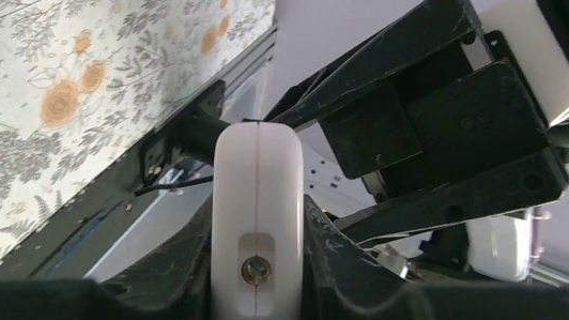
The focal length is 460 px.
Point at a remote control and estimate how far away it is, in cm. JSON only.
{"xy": [257, 191], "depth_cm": 8.0}
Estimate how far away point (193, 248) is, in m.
0.097
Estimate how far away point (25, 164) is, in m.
0.369
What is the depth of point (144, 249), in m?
0.652
